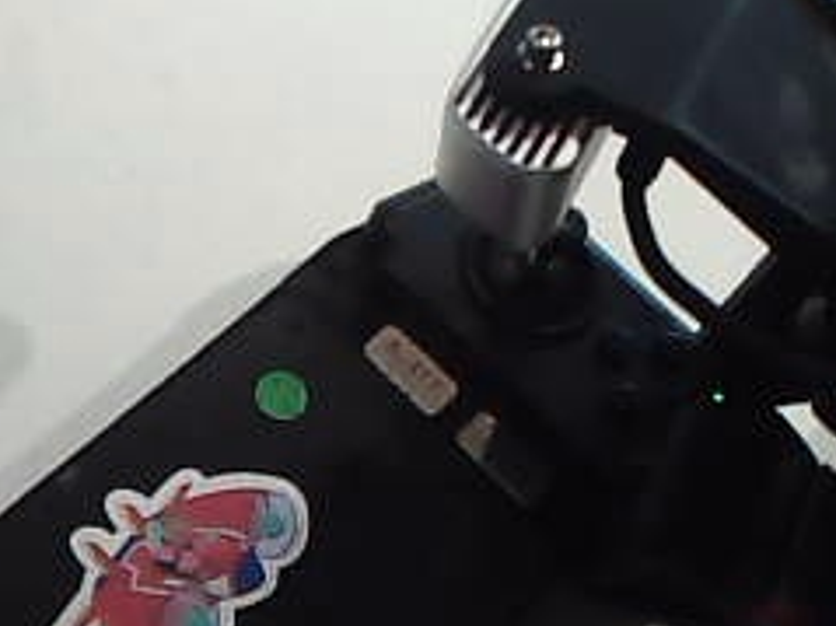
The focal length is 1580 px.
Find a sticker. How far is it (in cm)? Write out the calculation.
Location: (218, 571)
Edge pixels: (71, 546), (275, 593)
Size in the image = sqrt((275 - 71)^2 + (593 - 546)^2) = 209 px
Actual size ≈ 3.7 cm
Depth = focal length * actual size / size in the image = 1580 * 3.7 / 209 = 28.0 cm
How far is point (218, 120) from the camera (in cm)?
36.2
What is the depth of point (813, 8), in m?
0.247
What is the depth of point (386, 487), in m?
0.302
